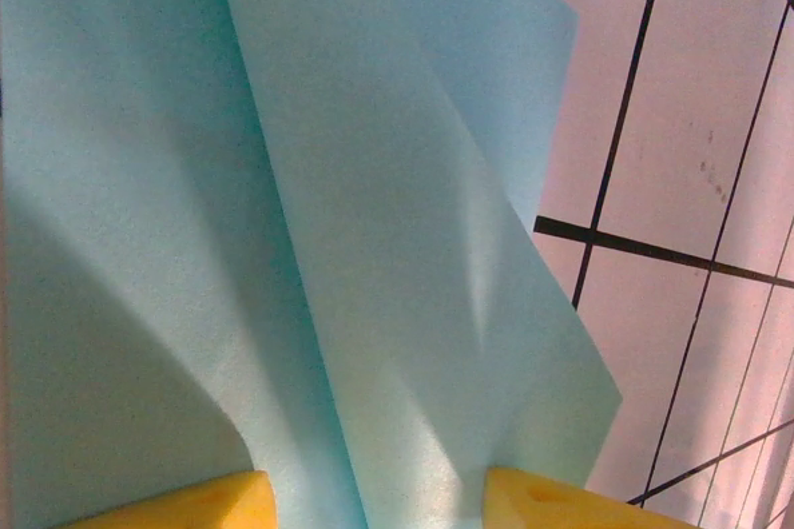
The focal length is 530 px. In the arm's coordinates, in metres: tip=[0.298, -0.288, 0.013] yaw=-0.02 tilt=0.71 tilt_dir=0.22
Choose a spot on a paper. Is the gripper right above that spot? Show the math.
Paper: at (380, 283)
Where the gripper would land: (343, 470)
Gap right in the image ≈ 0.003 m
Gap up in the image ≈ 0.037 m
Image right, in the arm's axes = (cos(yaw), sin(yaw)) = (cos(-0.02), sin(-0.02)) = (1.000, -0.020)
Image up, in the arm's axes = (-sin(yaw), cos(yaw)) = (0.020, 1.000)
Move = gap right × image right + gap up × image up = 0.003 × (1.000, -0.020) + 0.037 × (0.020, 1.000) = (0.004, 0.037) m
Target = tip + move = (0.298, -0.288) + (0.004, 0.037) = (0.302, -0.251) m
Distance to move = √(0.004² + 0.037²) = 0.037 m
Lined up (within 0.02 m)? 0.037 ≥ 0.02, so no
